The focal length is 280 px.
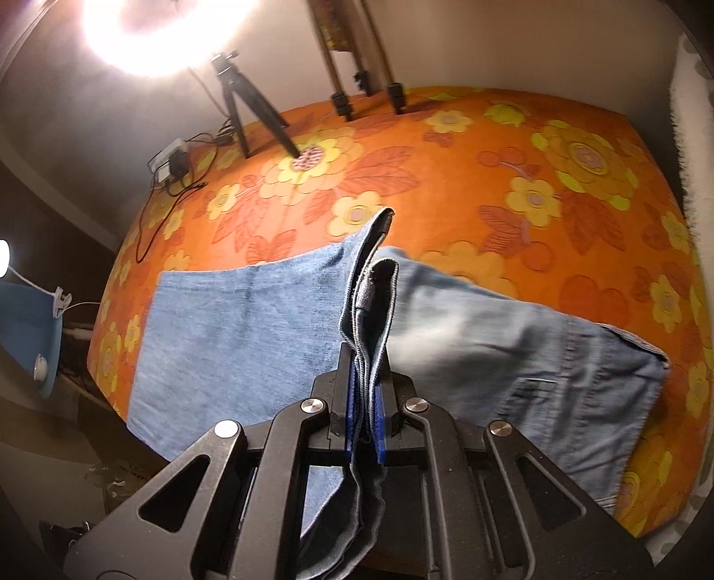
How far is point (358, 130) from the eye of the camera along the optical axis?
36.8 centimetres

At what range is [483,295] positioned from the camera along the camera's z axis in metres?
0.195

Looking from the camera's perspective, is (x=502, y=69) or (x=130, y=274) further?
(x=130, y=274)

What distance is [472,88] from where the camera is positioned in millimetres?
351

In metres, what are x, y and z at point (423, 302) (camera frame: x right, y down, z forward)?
(0.051, 0.015, 0.209)

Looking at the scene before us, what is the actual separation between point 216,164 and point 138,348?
1.240ft

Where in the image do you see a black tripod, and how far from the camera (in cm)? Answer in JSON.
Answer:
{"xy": [257, 106], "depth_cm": 31.7}

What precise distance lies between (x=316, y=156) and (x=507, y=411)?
14.91 inches

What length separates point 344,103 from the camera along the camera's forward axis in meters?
0.352

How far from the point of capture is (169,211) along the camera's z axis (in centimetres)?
47.2

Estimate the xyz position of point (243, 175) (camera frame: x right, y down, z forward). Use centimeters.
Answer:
(-18.8, -17.8, 41.1)

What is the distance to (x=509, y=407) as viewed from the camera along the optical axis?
15.3cm

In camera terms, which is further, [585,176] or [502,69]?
[502,69]

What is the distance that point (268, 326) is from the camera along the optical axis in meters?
0.235

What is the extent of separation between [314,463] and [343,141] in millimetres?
393

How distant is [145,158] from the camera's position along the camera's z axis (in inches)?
24.07

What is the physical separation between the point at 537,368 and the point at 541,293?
0.270ft

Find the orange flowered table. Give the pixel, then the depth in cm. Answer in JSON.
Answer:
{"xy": [513, 179], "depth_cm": 26.1}

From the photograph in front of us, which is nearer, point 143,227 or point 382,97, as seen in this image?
point 382,97
